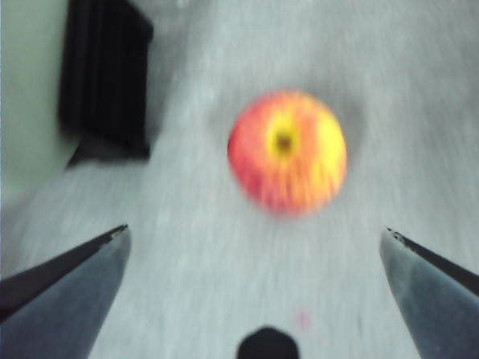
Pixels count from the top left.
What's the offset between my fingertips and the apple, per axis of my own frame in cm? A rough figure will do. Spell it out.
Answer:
Right: one centimetre / up: one centimetre / forward: nine centimetres
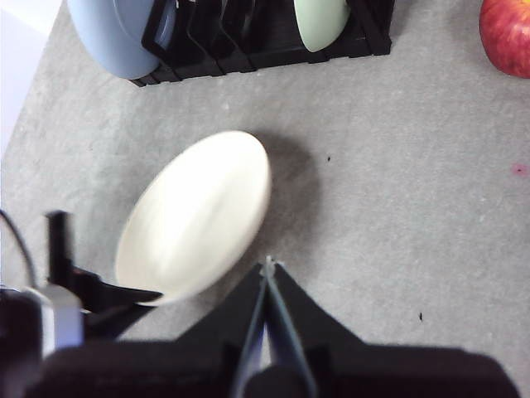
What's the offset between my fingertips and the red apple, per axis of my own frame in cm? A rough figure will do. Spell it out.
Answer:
Right: sixteen centimetres / up: nine centimetres / forward: eighteen centimetres
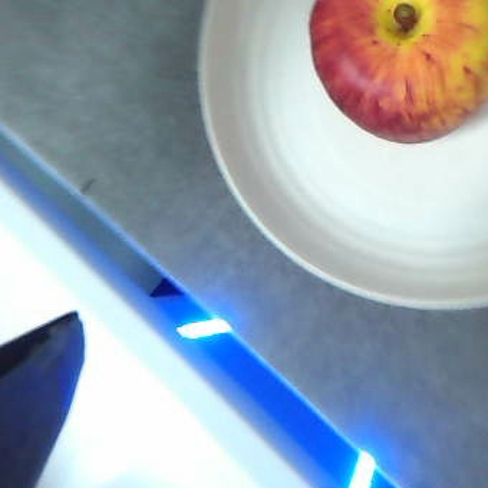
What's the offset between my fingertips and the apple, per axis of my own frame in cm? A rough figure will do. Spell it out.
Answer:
Right: three centimetres / up: five centimetres / forward: twelve centimetres
